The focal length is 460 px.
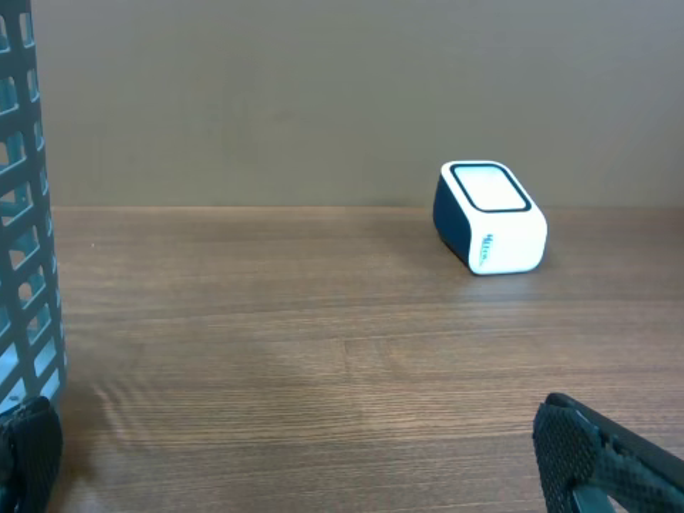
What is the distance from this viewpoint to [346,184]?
617 millimetres

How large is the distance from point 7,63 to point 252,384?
0.246 metres

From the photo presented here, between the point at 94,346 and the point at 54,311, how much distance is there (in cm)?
11.8

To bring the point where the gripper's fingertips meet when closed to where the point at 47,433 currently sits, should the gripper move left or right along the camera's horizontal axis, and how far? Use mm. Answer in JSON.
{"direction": "left", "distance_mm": 46}

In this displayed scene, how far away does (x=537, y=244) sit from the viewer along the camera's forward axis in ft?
1.631

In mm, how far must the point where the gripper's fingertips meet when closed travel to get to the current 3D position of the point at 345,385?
258

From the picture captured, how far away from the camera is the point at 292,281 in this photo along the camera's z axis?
18.09 inches

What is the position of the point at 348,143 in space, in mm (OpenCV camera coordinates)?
(7, -143, 588)

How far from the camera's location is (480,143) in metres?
0.619

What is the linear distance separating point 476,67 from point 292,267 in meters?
0.328

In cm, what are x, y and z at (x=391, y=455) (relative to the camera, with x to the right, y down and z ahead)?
(3.1, 12.6, 29.6)

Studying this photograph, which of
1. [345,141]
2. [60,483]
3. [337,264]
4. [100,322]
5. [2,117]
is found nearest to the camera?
[2,117]

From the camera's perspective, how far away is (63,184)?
1.801 ft

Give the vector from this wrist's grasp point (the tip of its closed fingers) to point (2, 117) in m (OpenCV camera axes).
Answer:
(-0.129, -0.091, 0.081)

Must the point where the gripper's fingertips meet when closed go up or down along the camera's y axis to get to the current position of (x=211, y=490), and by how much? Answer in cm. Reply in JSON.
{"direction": "down", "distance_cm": 10.2}

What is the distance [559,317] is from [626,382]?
83 millimetres

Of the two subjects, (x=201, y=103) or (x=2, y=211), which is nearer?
(x=2, y=211)

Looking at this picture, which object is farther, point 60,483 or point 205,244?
point 205,244

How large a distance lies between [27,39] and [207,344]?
0.245 m

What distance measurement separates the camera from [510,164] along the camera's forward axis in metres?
0.643

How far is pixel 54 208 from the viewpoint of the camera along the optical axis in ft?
1.833

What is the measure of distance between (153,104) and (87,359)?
0.317m

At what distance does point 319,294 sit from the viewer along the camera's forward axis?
1.464 ft

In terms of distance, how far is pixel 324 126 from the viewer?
57.1cm

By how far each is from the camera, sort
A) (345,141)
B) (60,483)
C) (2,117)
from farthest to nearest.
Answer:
(345,141) > (60,483) > (2,117)

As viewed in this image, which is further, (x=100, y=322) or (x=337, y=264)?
(x=337, y=264)

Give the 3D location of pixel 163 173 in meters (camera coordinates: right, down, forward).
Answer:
(-0.226, -0.105, 0.565)
